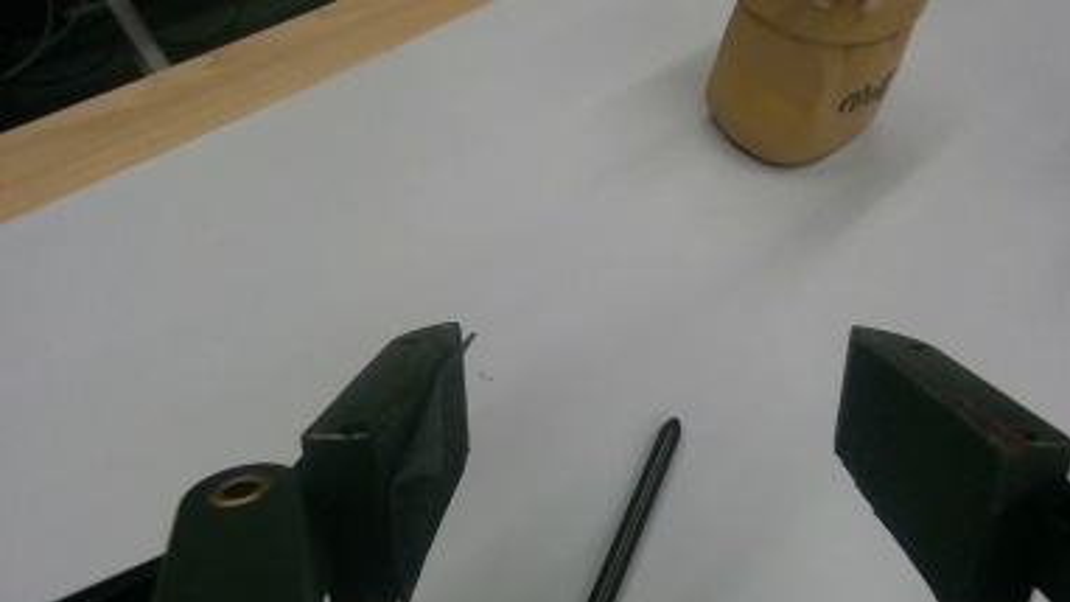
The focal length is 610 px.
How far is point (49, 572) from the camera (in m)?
0.182
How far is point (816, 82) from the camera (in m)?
0.244
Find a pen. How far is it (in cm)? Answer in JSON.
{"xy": [626, 547], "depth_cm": 18.6}
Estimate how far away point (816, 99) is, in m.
0.250
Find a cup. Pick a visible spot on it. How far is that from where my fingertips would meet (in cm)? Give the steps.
Where the fingertips would meet: at (646, 376), depth ≈ 11.4 cm
Cup: at (805, 85), depth ≈ 24.6 cm
Ahead = object depth - fingertip depth = 24.6 - 11.4 = 13.2 cm
Right of the fingertips ≈ 7.6 cm
Down from the fingertips ≈ -11.0 cm
Distance = √(ahead² + right² + down²) = √(13.2² + 7.6² + (-11.0)²) = 18.8 cm
